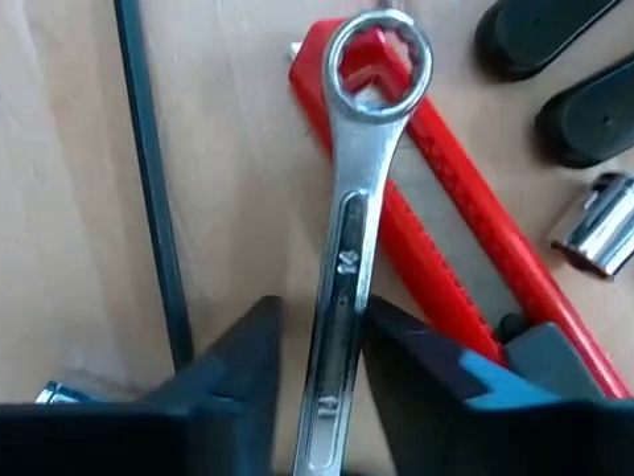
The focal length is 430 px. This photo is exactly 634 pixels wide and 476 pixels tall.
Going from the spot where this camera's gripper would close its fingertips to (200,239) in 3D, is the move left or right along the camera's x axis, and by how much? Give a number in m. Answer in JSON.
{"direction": "left", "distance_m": 0.027}

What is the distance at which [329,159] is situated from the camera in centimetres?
9.0

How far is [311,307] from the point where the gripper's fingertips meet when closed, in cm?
1.6

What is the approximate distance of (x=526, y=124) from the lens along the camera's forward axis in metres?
0.092

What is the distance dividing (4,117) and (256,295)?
2.52 inches

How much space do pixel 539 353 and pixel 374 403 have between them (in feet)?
0.116

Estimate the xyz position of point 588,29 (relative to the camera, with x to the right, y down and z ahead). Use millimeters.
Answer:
(55, -43, 92)

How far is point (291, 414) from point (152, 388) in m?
0.031

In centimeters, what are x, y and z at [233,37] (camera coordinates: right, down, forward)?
(-1.7, -4.1, 8.5)

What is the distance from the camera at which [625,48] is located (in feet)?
0.305

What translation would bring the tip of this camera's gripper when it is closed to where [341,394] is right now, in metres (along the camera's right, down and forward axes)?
(0.003, 0.012, -0.026)

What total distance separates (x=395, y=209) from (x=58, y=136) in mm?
70

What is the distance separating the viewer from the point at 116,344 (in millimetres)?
86

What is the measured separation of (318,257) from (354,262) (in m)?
0.014

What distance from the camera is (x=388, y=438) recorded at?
0.088 m

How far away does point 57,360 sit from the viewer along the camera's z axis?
86 millimetres

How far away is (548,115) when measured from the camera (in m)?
0.089

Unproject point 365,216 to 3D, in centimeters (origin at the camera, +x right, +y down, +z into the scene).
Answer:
(0.9, -0.4, 7.9)

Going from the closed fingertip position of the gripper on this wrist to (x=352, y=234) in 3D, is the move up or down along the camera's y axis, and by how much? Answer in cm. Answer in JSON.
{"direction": "up", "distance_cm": 1.9}

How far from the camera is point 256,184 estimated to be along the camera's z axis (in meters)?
0.089

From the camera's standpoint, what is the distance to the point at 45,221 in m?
0.085

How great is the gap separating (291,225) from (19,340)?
63 mm
